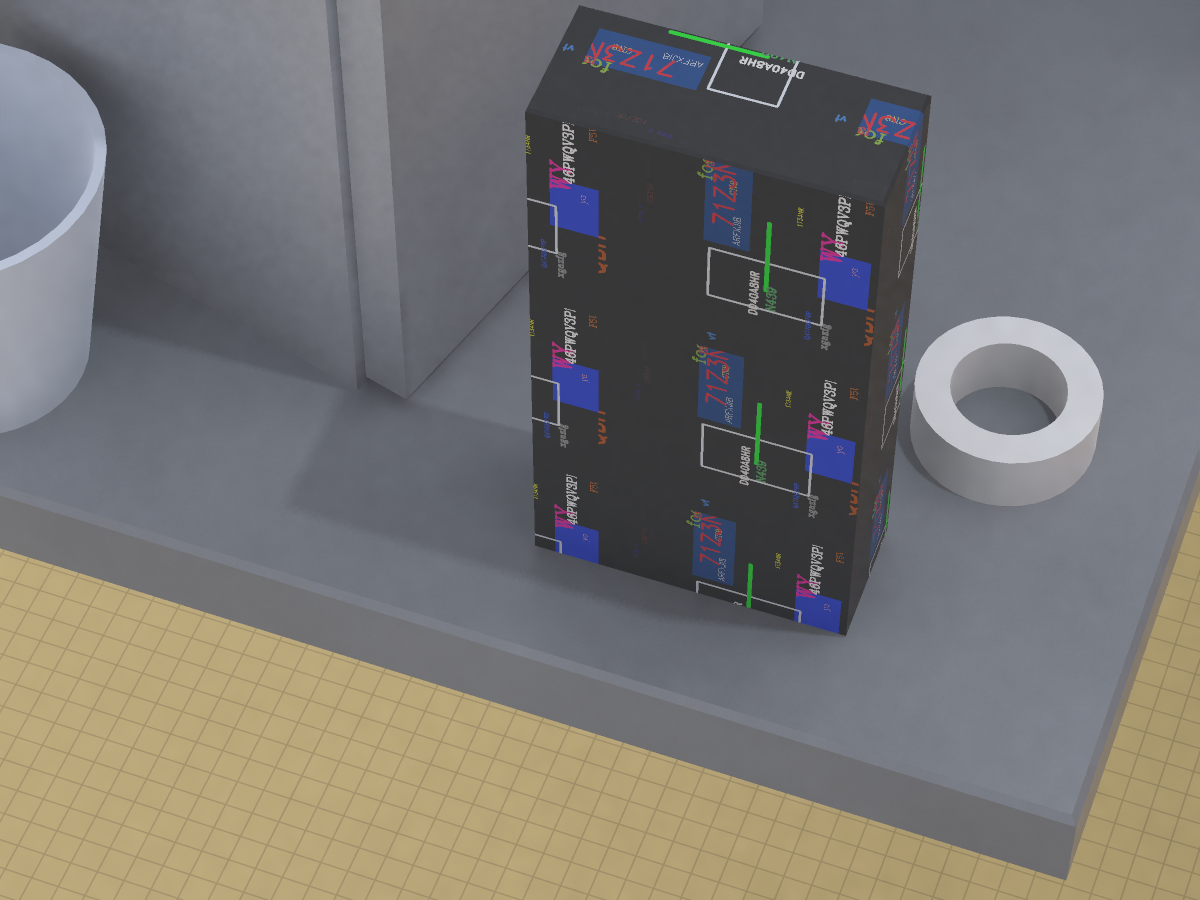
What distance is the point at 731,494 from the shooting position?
3.105 feet

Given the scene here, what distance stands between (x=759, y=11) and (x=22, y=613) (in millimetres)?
1041

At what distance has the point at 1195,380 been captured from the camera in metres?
1.031

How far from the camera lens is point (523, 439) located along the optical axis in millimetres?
1018

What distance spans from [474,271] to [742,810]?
0.990 metres

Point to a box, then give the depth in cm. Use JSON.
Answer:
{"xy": [718, 312], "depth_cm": 89.2}

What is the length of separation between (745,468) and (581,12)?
5.08 inches

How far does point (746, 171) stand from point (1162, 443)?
21.6cm

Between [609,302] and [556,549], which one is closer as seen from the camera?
[609,302]

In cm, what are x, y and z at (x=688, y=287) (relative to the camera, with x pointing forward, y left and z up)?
(88.9, -2.1, 3.9)

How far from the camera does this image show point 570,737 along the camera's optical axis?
6.574 feet

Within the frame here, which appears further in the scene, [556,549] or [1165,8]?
[1165,8]

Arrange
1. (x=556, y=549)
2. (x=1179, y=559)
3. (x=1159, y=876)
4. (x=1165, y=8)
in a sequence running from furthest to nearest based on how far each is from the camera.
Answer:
(x=1179, y=559)
(x=1159, y=876)
(x=1165, y=8)
(x=556, y=549)

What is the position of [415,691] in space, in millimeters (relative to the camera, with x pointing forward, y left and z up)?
(2022, 101, -132)

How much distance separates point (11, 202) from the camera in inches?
40.68

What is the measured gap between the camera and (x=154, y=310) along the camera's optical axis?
104.7cm

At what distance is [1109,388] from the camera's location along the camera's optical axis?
40.52 inches

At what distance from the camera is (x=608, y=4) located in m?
1.013
